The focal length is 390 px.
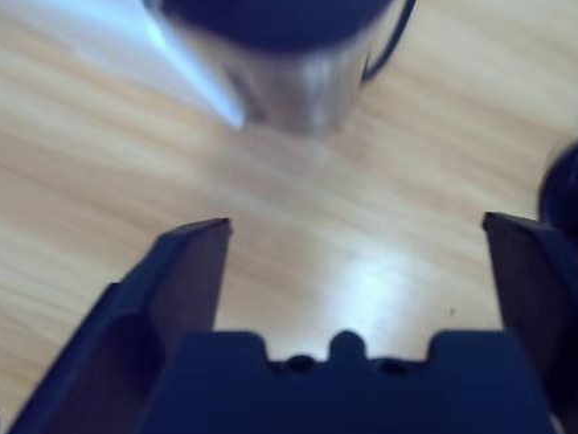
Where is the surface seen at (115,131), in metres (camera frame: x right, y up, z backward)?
(-0.123, 0.061, -0.306)

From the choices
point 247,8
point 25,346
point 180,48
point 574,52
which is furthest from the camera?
point 25,346

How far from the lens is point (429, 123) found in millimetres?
290

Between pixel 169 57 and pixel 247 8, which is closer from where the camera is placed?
pixel 247 8

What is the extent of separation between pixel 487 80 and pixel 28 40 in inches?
13.08

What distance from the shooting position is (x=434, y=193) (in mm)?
292

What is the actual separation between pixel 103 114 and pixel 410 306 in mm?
267

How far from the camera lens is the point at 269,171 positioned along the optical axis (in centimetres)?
30.0

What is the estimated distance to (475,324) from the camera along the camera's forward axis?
0.958 feet

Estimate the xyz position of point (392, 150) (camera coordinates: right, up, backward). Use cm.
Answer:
(7.8, 5.1, -29.3)

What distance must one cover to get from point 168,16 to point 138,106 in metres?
0.19

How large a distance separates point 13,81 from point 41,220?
99mm

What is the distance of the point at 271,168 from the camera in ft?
0.98

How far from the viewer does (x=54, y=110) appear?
0.31 metres

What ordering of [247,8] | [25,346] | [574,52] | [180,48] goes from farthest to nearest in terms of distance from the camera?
[25,346]
[574,52]
[180,48]
[247,8]

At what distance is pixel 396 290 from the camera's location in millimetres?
296

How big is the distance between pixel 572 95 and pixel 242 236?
275mm

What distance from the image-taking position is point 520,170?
0.29 m

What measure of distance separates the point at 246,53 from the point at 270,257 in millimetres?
190

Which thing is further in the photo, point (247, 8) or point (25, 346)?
point (25, 346)

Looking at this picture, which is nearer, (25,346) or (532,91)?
(532,91)

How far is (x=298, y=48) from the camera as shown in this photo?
12.7 centimetres

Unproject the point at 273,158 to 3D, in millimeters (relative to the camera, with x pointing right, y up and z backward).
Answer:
(-11, 43, -299)
